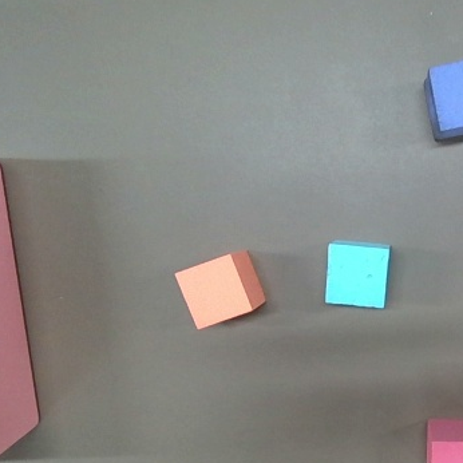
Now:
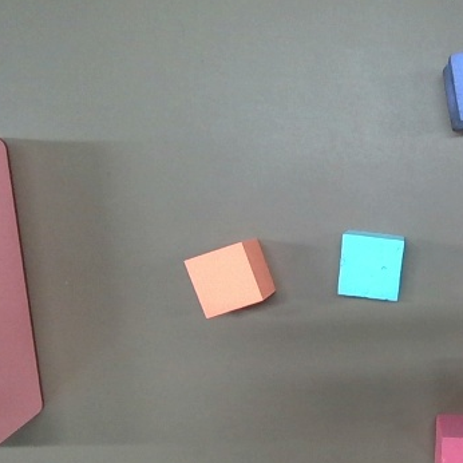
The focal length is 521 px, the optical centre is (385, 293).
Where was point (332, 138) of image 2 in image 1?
[317, 151]
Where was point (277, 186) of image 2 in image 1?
[265, 199]
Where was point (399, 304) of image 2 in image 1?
[386, 311]
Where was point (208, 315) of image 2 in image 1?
[199, 326]
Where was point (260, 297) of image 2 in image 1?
[250, 308]
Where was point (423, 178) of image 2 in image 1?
[407, 188]
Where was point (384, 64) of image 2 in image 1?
[366, 79]
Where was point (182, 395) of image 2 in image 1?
[176, 406]
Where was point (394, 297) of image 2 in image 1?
[380, 305]
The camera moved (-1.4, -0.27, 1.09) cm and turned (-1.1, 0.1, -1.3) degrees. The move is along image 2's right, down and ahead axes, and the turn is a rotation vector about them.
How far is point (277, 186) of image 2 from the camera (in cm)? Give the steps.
In image 1: (265, 199)
Lens distortion: small
Corrected for the turn = (265, 199) rotated by (1.1, -0.1, 1.3) degrees = (266, 186)
Shift in x = 266 - 277 = -11 px
Pixels from centre = 266 - 385 = -119 px
Depth = (focal length × move right - pixels from centre × move ahead) / shift = (521 × (-1.4) - (-119) × 1.09) / (-11) = (-729.4 - (-129.71)) / (-11) = -599.69 / (-11) = 54.5 cm
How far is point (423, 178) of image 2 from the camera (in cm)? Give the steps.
In image 1: (407, 188)
Lens distortion: small
Corrected for the turn = (407, 188) rotated by (1.1, -0.1, 1.3) degrees = (409, 178)
Shift in x = 409 - 423 = -14 px
Pixels from centre = 409 - 385 = 24 px
Depth = (focal length × move right - pixels from centre × move ahead) / shift = (521 × (-1.4) - 24 × 1.09) / (-14) = (-729.4 - 26.16) / (-14) = -755.56 / (-14) = 54.0 cm
